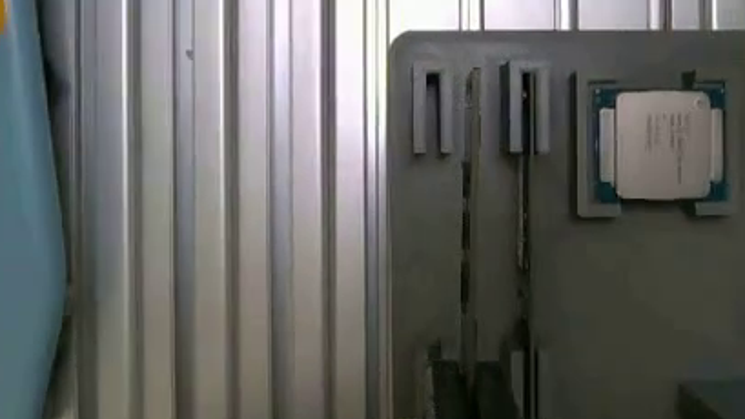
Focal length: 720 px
width across the square silver processor chip: 1.9 inches
the square silver processor chip depth from viewpoint: 11.0 inches
